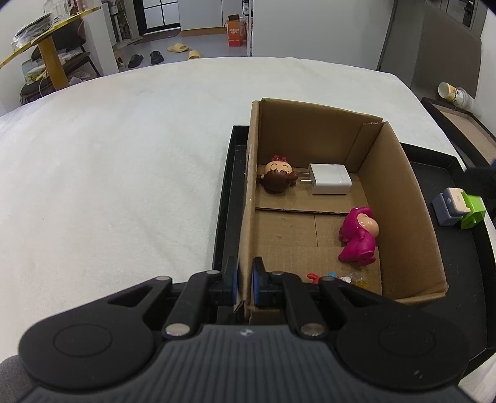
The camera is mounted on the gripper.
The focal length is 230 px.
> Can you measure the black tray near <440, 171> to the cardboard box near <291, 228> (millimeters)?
328
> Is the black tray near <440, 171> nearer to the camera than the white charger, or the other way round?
white charger
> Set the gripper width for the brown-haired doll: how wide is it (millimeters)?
38
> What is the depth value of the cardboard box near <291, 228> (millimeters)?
238
